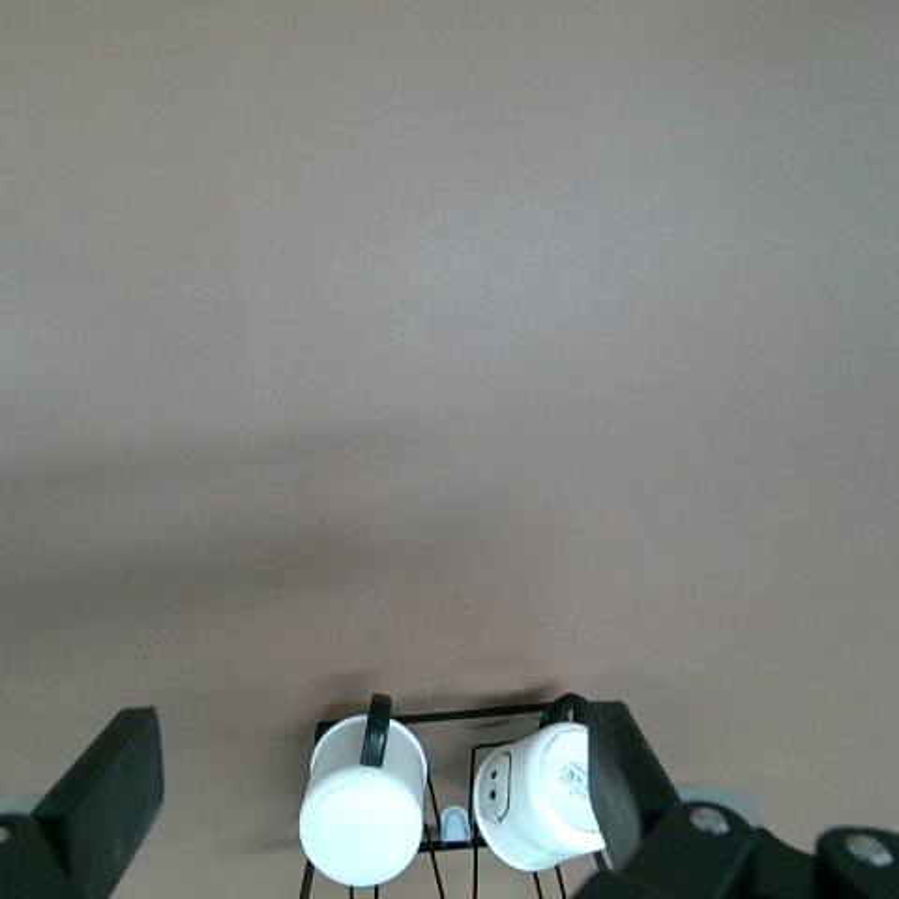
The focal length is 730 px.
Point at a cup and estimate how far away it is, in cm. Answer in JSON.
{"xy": [364, 804], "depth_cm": 49.4}
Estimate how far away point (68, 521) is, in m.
0.617
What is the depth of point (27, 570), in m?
0.623
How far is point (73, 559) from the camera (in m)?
0.622
